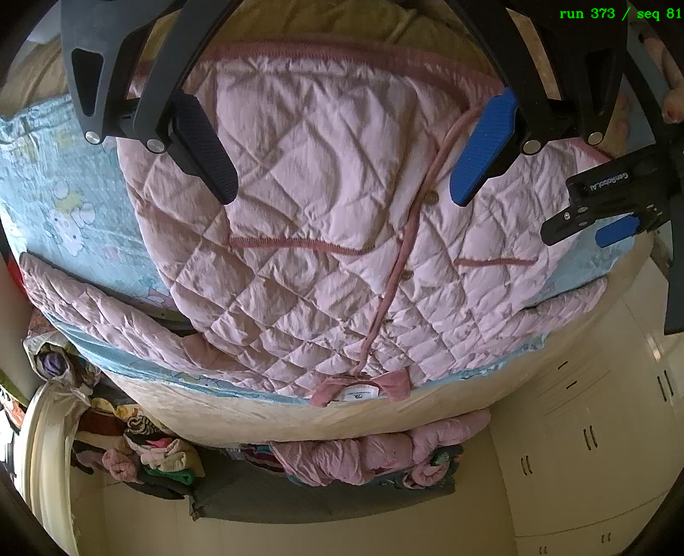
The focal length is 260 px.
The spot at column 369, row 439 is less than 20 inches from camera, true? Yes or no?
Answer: No
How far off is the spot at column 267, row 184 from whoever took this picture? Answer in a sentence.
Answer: The depth is 7.7 inches.
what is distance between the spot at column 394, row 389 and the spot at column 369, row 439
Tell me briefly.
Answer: Around 38.1 inches, point to point.
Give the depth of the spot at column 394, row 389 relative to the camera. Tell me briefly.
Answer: 21.1 inches from the camera.
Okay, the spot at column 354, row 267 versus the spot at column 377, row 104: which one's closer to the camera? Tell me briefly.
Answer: Looks like the spot at column 377, row 104.
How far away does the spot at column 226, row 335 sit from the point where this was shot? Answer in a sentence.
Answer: I'd estimate 12.8 inches.
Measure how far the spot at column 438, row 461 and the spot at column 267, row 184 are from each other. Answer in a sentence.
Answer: I'd say 69.0 inches.
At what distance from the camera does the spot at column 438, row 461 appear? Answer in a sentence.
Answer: It's about 49.3 inches away.
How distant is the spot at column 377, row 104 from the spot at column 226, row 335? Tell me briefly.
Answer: Roughly 12.6 inches.
